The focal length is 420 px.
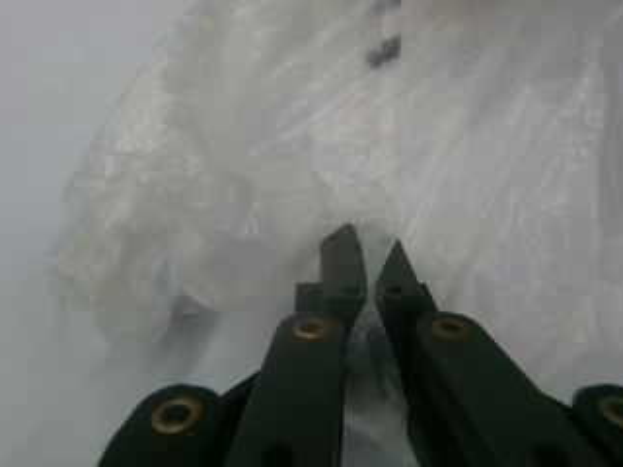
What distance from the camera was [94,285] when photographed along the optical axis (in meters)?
0.103

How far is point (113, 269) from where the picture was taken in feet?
0.346

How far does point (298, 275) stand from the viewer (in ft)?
0.370

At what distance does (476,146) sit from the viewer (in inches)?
5.51

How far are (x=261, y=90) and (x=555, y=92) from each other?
0.355 ft

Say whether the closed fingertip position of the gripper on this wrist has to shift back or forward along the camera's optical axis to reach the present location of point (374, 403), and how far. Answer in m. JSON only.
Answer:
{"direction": "back", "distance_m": 0.034}

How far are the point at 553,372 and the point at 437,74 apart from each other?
0.109 meters

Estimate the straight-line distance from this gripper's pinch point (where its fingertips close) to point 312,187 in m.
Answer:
0.024

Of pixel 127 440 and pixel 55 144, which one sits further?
pixel 55 144

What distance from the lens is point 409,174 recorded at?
0.132 m

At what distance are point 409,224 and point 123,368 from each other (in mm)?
83

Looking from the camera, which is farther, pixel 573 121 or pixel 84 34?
pixel 84 34

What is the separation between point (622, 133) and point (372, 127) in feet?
0.289

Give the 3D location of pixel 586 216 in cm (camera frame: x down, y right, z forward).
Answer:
(-0.5, 8.4, 12.7)

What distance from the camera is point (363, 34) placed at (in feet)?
0.534

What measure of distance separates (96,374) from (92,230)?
39 mm

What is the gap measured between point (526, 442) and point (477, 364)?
0.58 inches

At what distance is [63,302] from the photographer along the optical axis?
103 millimetres

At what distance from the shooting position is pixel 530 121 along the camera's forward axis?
14.7cm

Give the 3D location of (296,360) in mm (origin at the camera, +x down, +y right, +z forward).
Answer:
(20, -2, 65)

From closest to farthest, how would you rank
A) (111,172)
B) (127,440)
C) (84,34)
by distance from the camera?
(127,440), (111,172), (84,34)

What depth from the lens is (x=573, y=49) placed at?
0.537 ft

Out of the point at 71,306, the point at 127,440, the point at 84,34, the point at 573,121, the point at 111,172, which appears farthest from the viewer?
the point at 84,34

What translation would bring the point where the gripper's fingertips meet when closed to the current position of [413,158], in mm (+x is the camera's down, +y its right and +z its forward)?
(-32, 22, 22)

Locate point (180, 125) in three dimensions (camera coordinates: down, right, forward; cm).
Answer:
(-3.4, -4.1, 13.3)

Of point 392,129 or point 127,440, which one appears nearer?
point 127,440

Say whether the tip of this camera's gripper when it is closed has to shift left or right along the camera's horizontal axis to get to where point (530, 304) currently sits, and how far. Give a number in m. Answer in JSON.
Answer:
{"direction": "right", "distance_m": 0.048}
